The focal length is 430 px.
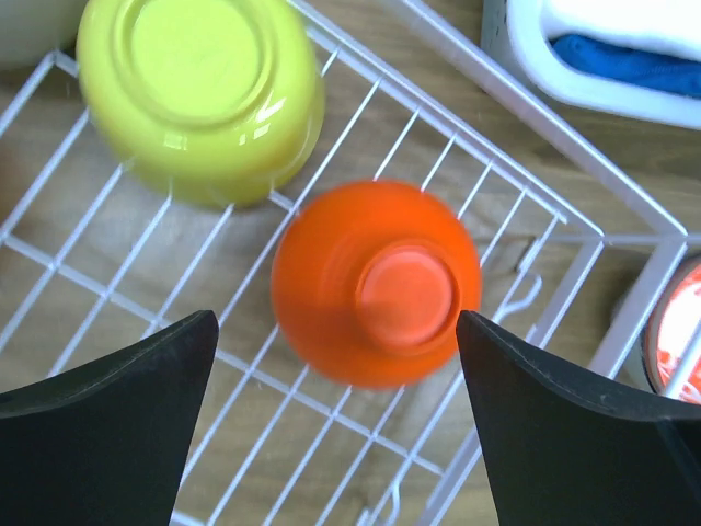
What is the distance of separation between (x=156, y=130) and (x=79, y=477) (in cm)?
12.9

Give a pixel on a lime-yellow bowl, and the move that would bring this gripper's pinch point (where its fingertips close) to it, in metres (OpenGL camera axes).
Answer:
(199, 92), offset (-0.053, 0.086, -0.015)

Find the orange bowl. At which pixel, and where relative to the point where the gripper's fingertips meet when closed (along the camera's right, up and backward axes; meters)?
[375, 283], offset (0.015, 0.013, -0.027)

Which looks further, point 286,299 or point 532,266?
point 532,266

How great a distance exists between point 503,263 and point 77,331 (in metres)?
0.274

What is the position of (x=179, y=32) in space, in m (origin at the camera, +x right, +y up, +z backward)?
(-0.066, 0.090, -0.162)

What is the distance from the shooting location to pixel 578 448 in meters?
0.069

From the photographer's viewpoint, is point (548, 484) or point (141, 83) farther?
point (141, 83)

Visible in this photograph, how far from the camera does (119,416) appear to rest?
0.091 metres

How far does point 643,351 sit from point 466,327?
7.51 inches

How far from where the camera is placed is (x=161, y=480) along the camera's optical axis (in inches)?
4.31

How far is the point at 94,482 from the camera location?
0.082 m

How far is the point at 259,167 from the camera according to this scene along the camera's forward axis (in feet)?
0.619

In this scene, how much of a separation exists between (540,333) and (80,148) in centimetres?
28.6

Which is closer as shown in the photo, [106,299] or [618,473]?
[618,473]

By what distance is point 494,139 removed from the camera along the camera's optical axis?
295mm

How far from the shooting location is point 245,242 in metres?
0.264

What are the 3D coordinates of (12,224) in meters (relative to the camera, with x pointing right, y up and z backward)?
(-0.181, 0.023, -0.226)

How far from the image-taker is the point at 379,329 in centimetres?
17.8
